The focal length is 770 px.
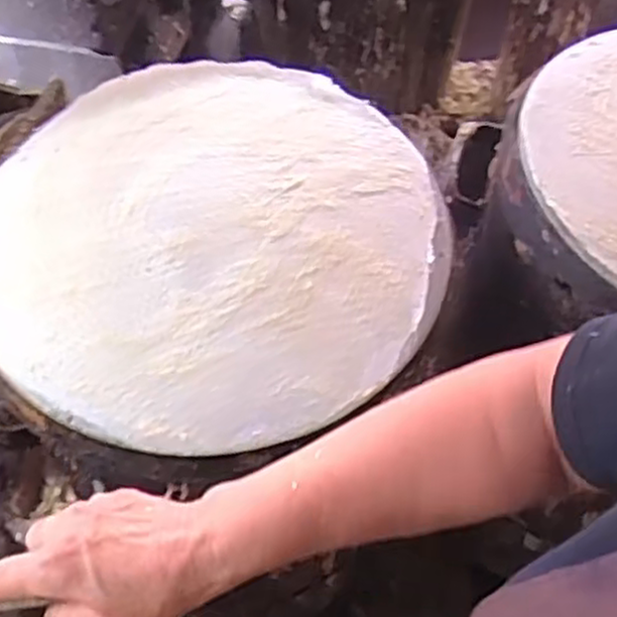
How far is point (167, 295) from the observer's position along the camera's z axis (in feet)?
1.876

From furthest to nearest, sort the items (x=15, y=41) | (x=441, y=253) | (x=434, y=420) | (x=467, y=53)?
(x=467, y=53)
(x=15, y=41)
(x=441, y=253)
(x=434, y=420)

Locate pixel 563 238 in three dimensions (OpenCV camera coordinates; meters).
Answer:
(0.202, -0.056, 0.622)

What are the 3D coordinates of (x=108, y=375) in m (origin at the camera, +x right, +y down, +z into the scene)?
(-0.141, 0.047, 0.544)

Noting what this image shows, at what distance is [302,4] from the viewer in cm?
119.9

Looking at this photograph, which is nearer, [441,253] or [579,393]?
[579,393]

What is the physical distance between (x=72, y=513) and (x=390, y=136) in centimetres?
42.2

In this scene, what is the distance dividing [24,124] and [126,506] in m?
0.628

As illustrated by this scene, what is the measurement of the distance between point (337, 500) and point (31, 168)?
16.31 inches

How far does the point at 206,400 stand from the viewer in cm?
53.6

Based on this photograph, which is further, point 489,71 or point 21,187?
point 489,71

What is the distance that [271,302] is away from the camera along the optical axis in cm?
57.2

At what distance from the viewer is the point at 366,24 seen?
1.232m

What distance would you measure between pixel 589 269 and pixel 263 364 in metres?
0.270

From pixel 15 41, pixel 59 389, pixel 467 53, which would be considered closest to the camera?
pixel 59 389

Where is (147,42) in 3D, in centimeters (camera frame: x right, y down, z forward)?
(-30.4, -50.3, 144.0)

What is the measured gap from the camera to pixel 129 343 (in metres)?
0.554

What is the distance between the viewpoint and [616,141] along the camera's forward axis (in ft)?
2.184

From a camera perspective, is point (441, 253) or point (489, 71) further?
point (489, 71)

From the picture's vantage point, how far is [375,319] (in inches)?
22.49

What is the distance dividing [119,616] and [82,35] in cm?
99.6

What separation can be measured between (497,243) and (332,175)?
165mm

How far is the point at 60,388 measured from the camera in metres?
0.539
